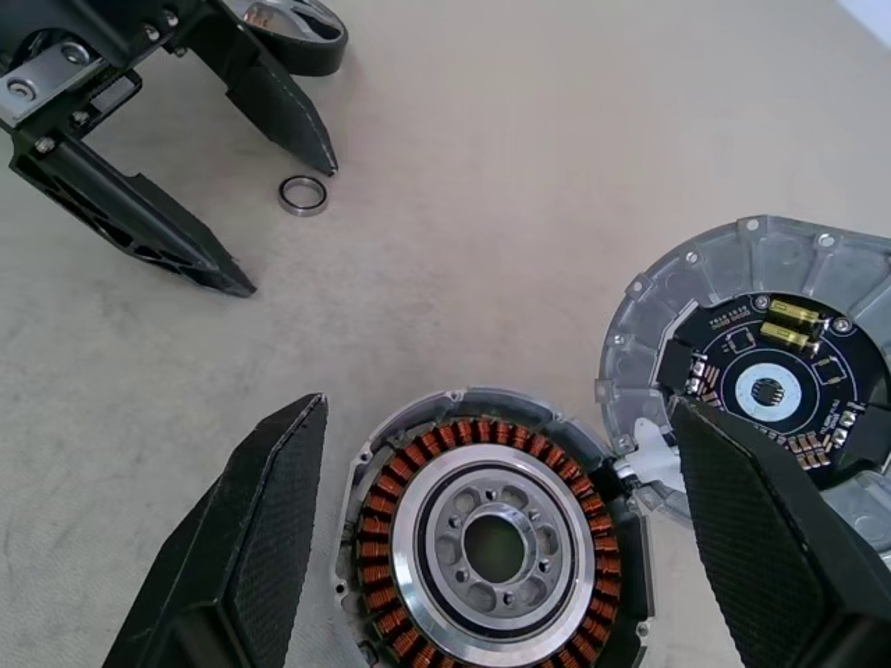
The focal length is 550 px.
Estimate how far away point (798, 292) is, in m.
0.123
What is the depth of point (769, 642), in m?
0.070
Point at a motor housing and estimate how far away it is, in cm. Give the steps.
Location: (494, 537)
Edge pixels: (341, 528), (645, 528)
Span in pixels = 645 - 341 = 304 px
True span: about 8.2 cm
Depth = focal length * true span / span in pixels = 550 * 8.2 / 304 = 14.8 cm
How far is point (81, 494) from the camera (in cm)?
14.1
